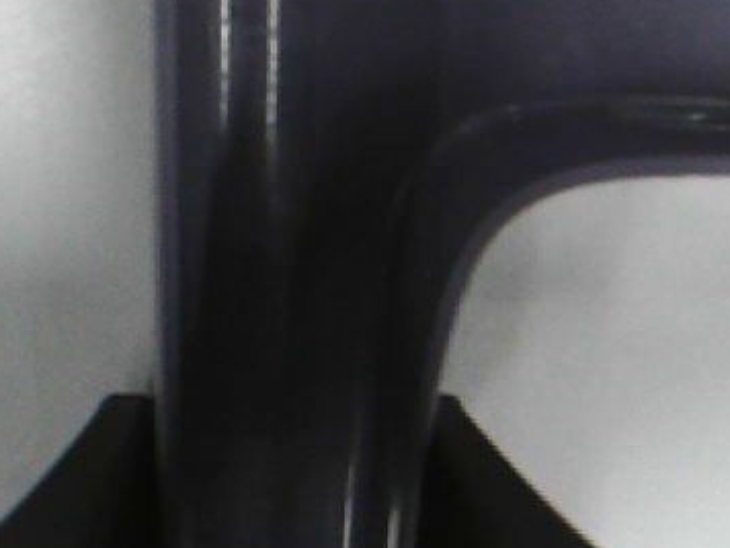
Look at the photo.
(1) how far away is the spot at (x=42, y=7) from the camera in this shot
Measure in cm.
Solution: The spot at (x=42, y=7) sits about 10.9 centimeters away.
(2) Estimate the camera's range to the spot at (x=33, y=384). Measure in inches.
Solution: Depth: 5.0 inches.
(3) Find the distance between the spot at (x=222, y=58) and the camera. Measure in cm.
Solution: Depth: 11.7 centimeters.
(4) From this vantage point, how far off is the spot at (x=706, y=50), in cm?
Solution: Looks like 13.2 centimeters.
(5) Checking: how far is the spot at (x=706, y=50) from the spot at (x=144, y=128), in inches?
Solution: approx 2.8 inches
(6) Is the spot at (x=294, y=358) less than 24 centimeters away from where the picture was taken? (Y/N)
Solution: Y
